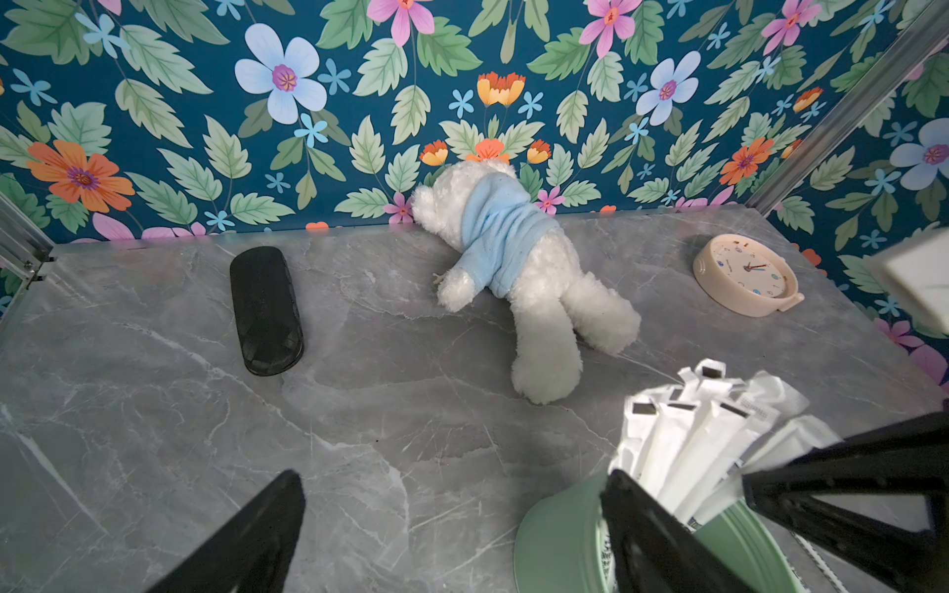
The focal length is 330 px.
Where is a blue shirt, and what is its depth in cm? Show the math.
Location: (505, 225)
Opposite edges: (466, 272), (527, 192)
Size in the image = √((527 − 466)² + (272 − 192)²) = 101 px
Real size ≈ 11.4 cm
Distance = focal length × real size ÷ size in the image = 330 × 11.4 ÷ 101 = 37.2 cm
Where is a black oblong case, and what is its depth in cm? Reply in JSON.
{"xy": [262, 287], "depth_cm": 37.7}
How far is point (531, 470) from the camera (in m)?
0.330
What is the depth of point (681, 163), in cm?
55.8
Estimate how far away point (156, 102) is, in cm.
34.7
